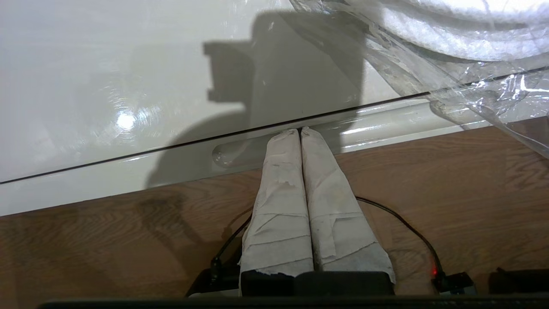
I need to know which is nearer the camera, point [477, 191] or point [58, 269].
Answer: point [477, 191]
I want to know how far point [72, 125] is from the camera. Measure in mm.
Answer: 347 mm
distance from camera to point [194, 151]? Measure in mm.
Answer: 347 mm
Along the viewing direction, how far away is point [391, 212]? Measure in mm.
Answer: 811 mm
I'm checking: point [106, 154] further than 180 mm from the camera? Return a boolean.
Answer: true
Estimate, in the real 3D scene, the distance from point [72, 125] to point [197, 31]. Measure in mm.
Answer: 206 mm
Give an estimate of the distance between point [194, 151] and point [106, 154]. Measure in mm.
Answer: 123 mm
Guess how far point [197, 31] is from the lens. Measure in mm.
Answer: 294 mm
